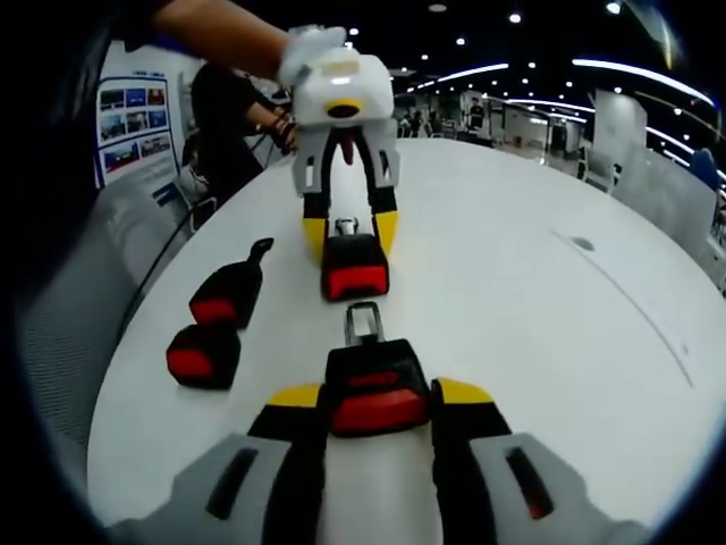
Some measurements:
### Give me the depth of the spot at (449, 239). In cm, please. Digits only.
25.3

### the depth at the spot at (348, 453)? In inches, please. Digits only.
3.7

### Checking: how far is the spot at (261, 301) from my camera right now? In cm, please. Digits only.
19.3

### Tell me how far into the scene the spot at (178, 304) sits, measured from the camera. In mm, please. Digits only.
197

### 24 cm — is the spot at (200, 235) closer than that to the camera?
Nope.

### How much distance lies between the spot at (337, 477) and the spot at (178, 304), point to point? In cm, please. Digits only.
23.4

